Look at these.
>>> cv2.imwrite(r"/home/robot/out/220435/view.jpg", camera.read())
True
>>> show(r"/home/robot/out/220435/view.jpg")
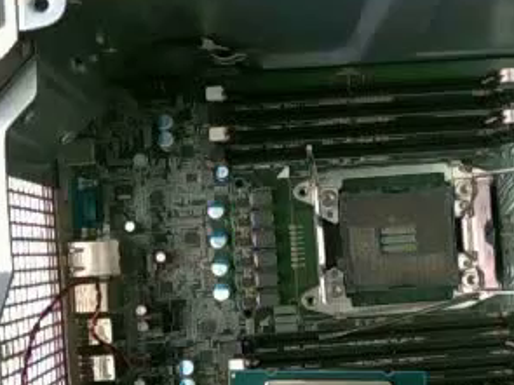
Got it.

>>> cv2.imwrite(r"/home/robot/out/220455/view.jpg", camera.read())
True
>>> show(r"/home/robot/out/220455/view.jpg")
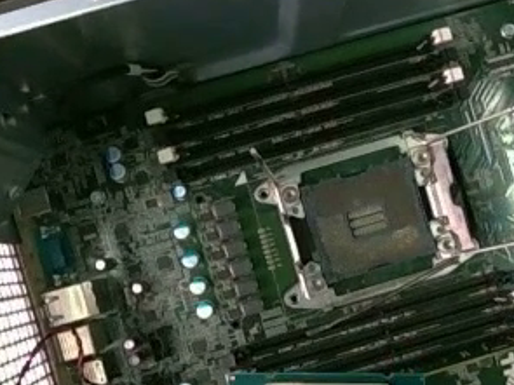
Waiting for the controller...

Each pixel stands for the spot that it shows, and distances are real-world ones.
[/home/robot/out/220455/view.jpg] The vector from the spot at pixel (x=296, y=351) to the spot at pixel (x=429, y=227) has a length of 4 in.
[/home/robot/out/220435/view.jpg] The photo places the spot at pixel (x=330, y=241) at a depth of 14 in.
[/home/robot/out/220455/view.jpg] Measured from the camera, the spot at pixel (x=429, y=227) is 14 in away.
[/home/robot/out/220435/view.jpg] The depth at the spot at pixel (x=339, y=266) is 14 in.
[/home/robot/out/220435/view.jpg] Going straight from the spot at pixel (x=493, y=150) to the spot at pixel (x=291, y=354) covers 6 in.
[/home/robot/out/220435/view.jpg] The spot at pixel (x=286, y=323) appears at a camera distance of 14 in.
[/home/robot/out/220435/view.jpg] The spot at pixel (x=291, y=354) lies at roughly 14 in from the camera.
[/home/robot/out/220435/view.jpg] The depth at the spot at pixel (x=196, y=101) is 14 in.
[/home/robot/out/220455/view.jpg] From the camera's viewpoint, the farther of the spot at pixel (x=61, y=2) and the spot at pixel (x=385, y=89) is the spot at pixel (x=385, y=89).
